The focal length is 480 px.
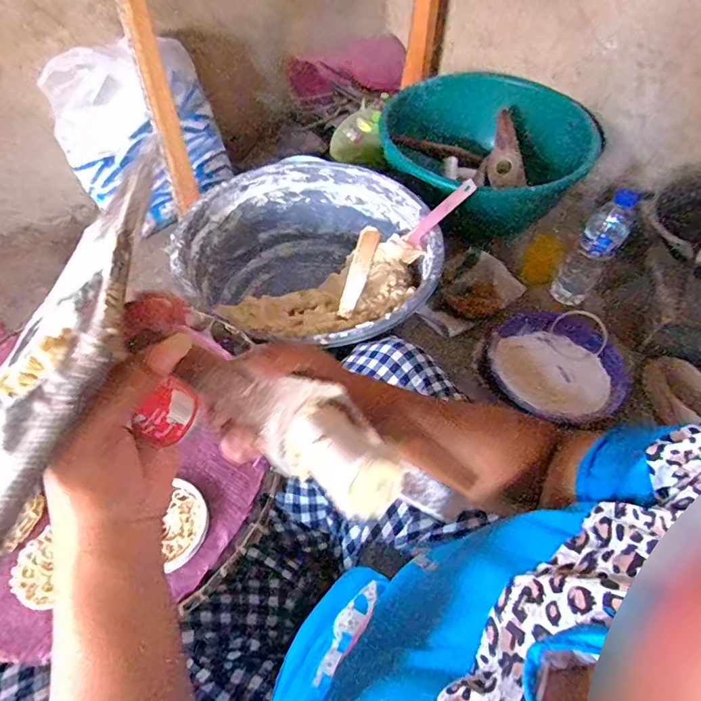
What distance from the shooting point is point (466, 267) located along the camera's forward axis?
0.923m

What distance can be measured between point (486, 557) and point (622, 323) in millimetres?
643

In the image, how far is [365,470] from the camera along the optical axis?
0.222 meters

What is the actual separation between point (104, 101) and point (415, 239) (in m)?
0.586

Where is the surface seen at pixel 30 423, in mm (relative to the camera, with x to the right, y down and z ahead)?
(-118, 27, 176)

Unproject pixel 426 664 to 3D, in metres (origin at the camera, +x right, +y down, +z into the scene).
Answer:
(0.043, 0.179, 0.273)

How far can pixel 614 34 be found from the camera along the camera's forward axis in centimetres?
92.3

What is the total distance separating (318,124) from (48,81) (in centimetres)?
58.3

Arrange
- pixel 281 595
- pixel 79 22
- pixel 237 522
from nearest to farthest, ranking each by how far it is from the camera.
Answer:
1. pixel 237 522
2. pixel 281 595
3. pixel 79 22

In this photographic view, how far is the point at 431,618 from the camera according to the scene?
30.4 centimetres

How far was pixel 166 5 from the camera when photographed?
911 mm

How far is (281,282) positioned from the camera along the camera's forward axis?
0.959 metres

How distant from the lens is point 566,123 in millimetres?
1028

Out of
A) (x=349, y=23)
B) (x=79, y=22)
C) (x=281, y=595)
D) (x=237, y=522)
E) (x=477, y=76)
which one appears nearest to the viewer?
(x=237, y=522)

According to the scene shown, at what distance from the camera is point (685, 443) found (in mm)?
271

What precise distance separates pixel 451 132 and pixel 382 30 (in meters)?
0.376

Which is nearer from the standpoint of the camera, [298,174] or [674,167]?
[298,174]

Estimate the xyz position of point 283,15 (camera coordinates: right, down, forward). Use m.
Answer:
(-0.155, -0.778, 1.110)

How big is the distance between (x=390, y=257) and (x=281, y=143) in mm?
560

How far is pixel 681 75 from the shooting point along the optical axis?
0.859 metres

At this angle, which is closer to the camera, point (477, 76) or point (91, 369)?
point (91, 369)

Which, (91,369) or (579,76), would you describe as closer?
(91,369)

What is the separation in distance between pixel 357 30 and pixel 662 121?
76.2cm
